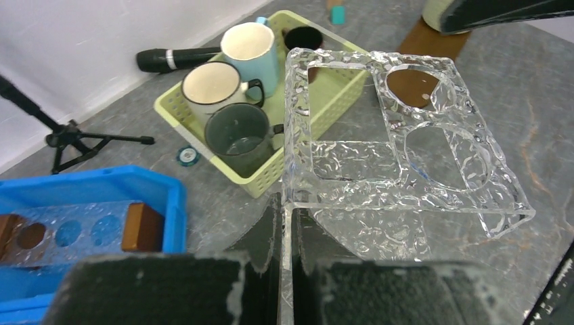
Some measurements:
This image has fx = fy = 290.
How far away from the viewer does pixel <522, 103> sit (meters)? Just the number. 0.504
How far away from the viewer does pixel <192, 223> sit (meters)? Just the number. 0.433
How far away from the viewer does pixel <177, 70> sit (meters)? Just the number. 0.584
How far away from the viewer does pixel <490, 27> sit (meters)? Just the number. 0.599
